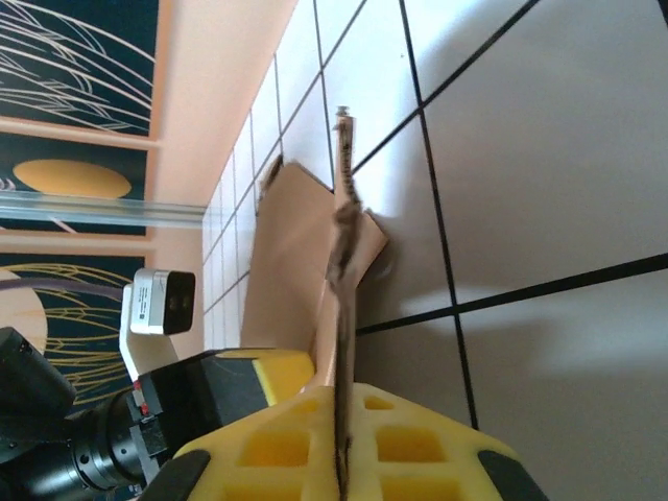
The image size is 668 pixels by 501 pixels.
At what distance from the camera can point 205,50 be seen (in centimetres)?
46.5

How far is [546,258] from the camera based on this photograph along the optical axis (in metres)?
0.139

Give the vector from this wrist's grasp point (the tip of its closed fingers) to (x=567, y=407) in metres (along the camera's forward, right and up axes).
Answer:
(0.037, 0.072, -0.014)

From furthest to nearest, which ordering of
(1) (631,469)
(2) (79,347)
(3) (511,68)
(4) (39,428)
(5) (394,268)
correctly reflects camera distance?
(2) (79,347) → (4) (39,428) → (5) (394,268) → (3) (511,68) → (1) (631,469)

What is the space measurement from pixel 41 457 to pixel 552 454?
0.290 m

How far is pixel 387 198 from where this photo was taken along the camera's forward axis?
228 millimetres

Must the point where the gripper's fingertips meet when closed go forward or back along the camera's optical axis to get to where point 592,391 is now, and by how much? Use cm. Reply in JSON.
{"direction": "forward", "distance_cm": 3.0}

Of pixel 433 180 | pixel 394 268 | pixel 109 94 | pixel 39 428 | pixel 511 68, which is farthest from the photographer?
pixel 109 94

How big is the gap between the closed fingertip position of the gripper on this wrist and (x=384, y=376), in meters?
0.139

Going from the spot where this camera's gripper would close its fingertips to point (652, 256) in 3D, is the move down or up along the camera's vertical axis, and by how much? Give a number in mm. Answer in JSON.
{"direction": "up", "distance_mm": 34}

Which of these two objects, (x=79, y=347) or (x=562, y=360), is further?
(x=79, y=347)

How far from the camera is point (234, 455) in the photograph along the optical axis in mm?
63

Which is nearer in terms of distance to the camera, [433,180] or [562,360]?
[562,360]

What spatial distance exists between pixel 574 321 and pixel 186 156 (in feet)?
2.195

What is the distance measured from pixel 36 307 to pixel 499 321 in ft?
2.825

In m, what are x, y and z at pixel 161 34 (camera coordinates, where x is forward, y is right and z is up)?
(0.439, -0.186, 0.237)

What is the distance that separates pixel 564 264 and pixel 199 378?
0.691 ft

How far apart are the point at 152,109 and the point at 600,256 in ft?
1.915

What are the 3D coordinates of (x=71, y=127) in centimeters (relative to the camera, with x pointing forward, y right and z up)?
(58.8, -37.7, 18.3)

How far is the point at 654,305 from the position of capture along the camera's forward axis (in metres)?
0.109

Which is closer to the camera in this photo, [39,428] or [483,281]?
[483,281]

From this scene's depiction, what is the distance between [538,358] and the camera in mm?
140

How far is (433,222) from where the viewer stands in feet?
0.631

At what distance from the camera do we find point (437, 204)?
0.190 meters

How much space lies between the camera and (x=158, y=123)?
1.949 ft

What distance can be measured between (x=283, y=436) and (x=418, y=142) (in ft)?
0.548

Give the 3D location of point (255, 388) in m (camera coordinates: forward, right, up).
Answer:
(0.245, -0.047, -0.080)
